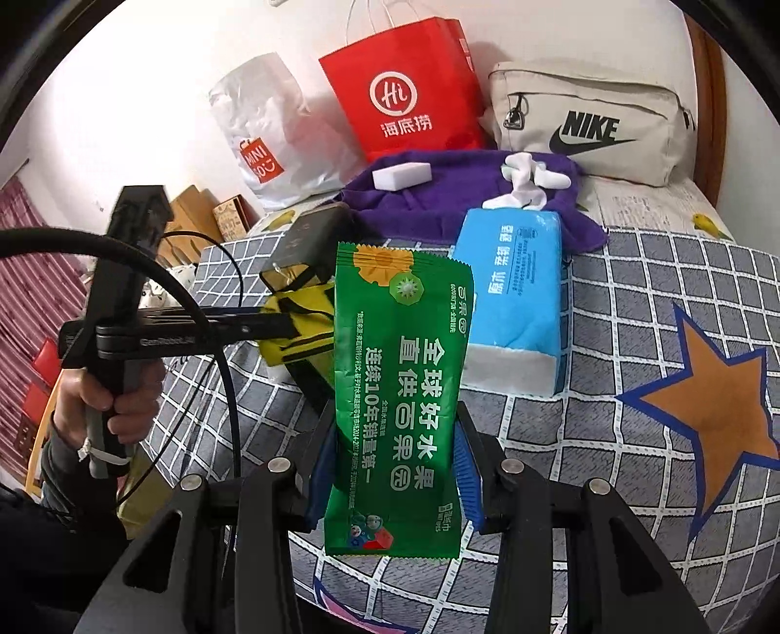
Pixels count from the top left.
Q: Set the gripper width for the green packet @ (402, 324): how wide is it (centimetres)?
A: 4.3 centimetres.
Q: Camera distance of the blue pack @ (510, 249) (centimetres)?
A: 20.6 centimetres.
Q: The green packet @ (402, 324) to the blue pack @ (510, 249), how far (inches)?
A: 5.6 inches.
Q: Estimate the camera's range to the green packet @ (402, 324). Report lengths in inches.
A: 4.1 inches.
